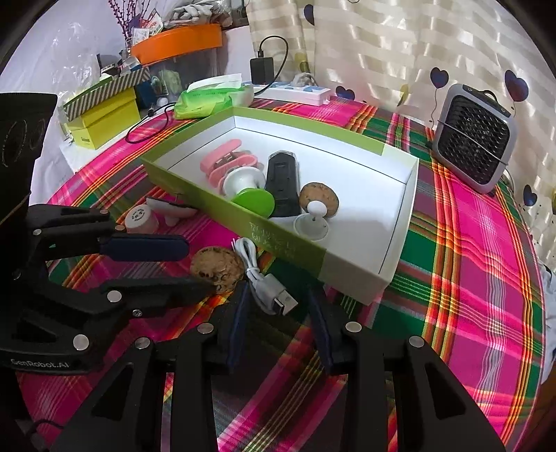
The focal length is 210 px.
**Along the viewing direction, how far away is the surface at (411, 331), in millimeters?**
105 millimeters

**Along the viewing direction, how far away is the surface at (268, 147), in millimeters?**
235 millimeters

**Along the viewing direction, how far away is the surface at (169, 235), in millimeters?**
123 millimeters

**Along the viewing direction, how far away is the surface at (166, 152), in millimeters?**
204 millimeters

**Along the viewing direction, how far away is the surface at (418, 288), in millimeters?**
124 millimeters

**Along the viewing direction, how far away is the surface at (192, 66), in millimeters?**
408 millimeters

